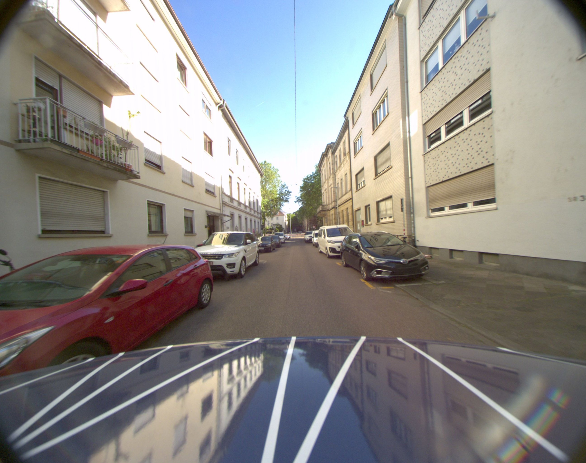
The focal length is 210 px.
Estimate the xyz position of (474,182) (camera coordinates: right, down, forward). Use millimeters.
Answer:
(5955, -1708, 6807)

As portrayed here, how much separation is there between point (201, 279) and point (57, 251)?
424cm

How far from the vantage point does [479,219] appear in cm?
655

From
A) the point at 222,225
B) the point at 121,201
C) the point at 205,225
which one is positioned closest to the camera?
the point at 121,201

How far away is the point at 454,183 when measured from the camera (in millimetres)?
7653

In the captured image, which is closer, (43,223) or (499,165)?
(43,223)

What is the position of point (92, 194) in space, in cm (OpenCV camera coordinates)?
(-623, -123, 637)

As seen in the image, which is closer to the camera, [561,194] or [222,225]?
[561,194]

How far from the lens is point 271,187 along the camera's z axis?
47.4m

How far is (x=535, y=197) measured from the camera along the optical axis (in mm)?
4994

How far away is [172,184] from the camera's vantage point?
1037 centimetres

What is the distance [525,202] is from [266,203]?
125ft

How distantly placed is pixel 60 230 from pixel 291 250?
15.1 metres

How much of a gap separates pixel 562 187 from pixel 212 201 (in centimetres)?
1613

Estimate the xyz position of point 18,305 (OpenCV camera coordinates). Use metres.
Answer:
(-2.95, 0.77, 2.20)

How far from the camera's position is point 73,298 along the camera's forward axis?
2.40 meters

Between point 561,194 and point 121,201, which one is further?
point 121,201

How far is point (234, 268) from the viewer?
688cm

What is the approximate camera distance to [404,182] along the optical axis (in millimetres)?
10456

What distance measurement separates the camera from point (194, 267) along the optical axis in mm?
4410

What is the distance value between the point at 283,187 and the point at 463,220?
150ft

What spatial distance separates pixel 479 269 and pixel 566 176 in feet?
10.8

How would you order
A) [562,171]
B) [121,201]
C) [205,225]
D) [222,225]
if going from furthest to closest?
[222,225] → [205,225] → [121,201] → [562,171]
